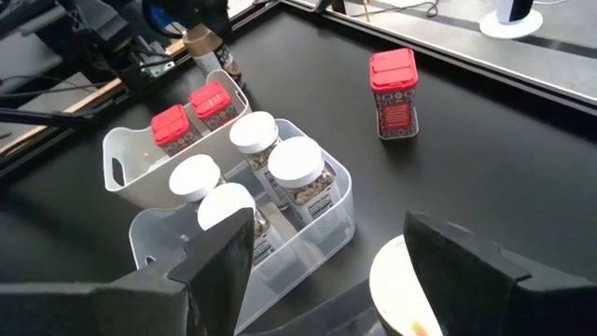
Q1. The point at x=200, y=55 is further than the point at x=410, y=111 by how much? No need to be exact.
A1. 0.15 meters

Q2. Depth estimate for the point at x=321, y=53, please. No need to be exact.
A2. 0.54 meters

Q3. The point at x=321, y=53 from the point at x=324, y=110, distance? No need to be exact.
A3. 0.16 meters

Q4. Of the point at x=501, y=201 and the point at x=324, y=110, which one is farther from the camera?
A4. The point at x=324, y=110

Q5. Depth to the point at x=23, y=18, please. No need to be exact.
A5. 0.77 meters

